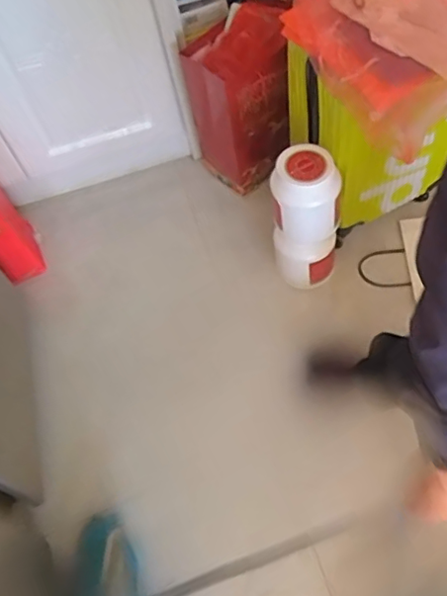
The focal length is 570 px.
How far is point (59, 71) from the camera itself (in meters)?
1.25

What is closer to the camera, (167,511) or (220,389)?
(167,511)

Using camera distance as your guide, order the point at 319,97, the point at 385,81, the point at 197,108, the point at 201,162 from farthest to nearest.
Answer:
the point at 201,162 → the point at 197,108 → the point at 319,97 → the point at 385,81

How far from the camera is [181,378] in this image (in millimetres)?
1292

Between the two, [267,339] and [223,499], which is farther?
[267,339]

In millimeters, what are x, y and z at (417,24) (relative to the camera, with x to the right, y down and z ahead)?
(337, -477, 906)

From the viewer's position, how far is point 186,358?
1.31 metres

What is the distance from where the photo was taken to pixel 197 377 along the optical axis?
1288 mm

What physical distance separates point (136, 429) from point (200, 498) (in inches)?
8.41

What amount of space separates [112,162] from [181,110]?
23.8 cm

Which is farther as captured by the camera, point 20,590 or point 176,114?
point 176,114

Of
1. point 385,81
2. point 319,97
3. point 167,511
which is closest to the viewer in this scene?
point 385,81

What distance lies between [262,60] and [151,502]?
2.911ft

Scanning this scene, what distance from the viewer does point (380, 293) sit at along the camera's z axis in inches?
50.79

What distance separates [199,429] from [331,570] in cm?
36.3

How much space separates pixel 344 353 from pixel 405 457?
0.891 ft

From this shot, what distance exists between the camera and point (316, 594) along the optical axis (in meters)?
1.02

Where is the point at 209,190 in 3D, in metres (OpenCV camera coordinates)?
(-0.033, -0.285, 1.485)

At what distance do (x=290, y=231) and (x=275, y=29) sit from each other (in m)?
0.47

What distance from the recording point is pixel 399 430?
1.08 m

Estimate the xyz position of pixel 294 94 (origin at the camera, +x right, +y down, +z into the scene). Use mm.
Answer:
(140, -406, 1084)

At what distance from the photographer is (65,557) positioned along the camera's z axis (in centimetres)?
106.1

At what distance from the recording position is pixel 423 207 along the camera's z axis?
1.33 m
